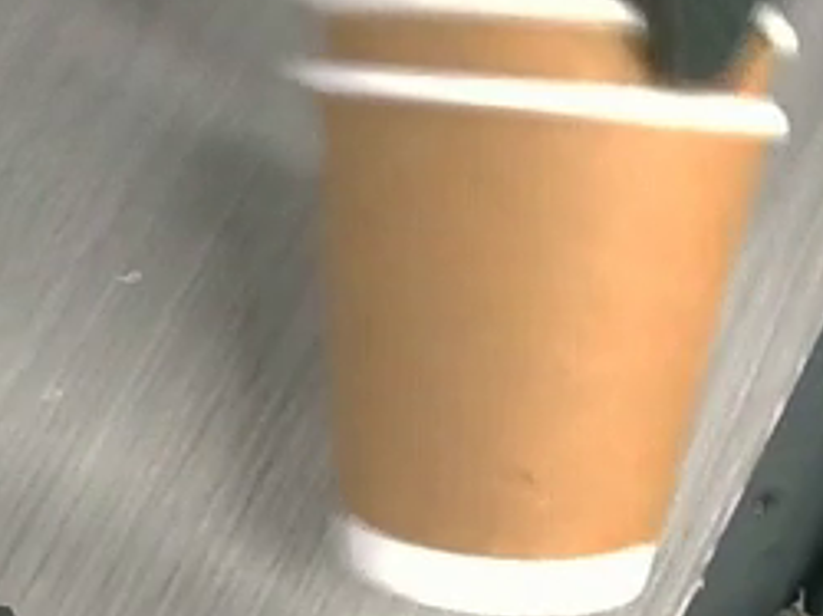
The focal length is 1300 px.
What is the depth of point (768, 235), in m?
0.370
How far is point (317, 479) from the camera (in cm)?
33.0
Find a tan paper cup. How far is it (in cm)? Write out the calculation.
Position in the image: (531, 235)
Opposite edges: (498, 615), (543, 80)
Size in the image = √((543 - 498)² + (615 - 80)²) = 537 px
Actual size ≈ 9.1 cm
Distance = focal length · actual size / size in the image = 1300 · 9.1 / 537 = 22.0 cm
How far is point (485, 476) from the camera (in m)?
0.220
